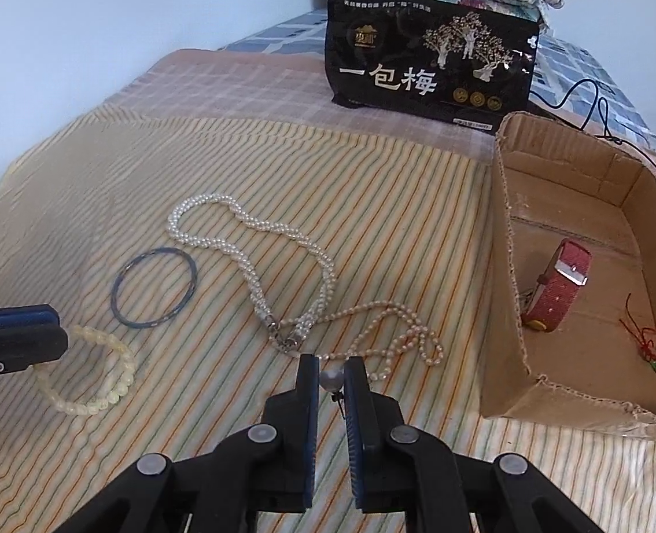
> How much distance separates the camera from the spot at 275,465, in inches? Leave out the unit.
2.8
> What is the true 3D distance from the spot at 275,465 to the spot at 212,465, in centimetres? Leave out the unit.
1.4
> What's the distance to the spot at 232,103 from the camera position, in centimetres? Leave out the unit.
41.7
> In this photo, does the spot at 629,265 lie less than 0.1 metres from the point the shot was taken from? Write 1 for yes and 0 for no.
0
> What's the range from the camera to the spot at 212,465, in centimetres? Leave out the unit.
6.5
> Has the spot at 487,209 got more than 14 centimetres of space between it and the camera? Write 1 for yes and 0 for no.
1
